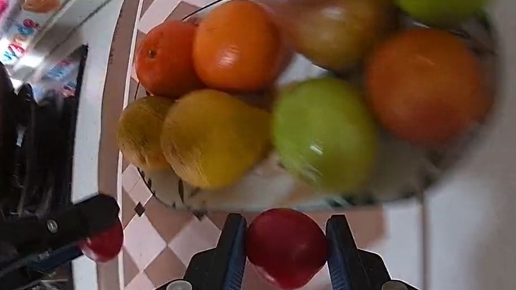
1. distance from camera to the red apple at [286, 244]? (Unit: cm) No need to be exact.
11 cm
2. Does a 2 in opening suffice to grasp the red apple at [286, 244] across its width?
Yep
